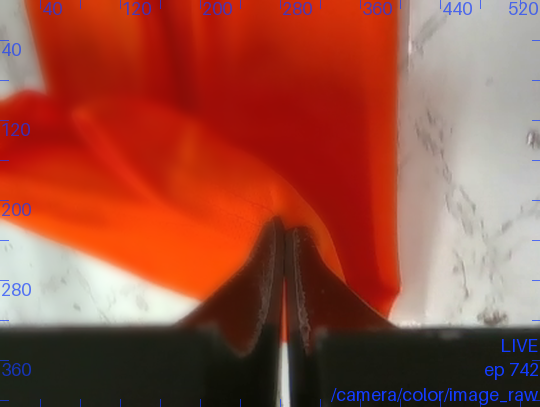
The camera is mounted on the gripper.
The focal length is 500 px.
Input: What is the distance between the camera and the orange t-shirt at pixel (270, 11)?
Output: 20.5 cm.
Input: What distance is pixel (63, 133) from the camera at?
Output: 21.5 cm.
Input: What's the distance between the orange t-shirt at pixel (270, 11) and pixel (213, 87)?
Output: 4.7 cm.
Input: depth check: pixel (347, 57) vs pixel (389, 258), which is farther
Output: Pixel (389, 258).
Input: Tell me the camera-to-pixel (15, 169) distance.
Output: 21.2 cm.
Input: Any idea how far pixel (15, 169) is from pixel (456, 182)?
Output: 18.3 cm.
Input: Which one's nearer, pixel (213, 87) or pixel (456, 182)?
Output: Pixel (456, 182).
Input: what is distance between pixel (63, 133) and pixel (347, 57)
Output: 12.4 cm.
